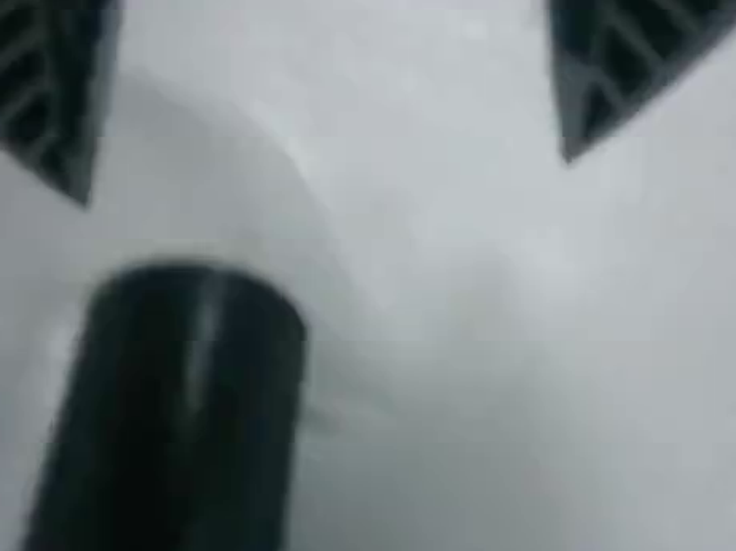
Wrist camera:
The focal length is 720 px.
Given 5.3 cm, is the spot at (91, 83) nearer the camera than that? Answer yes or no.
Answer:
No
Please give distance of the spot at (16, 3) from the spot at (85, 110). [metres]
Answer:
0.016 m
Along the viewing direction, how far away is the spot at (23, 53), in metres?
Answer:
0.084 m
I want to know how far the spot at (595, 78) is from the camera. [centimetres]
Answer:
7.8 cm
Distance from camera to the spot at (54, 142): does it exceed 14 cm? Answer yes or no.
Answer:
No
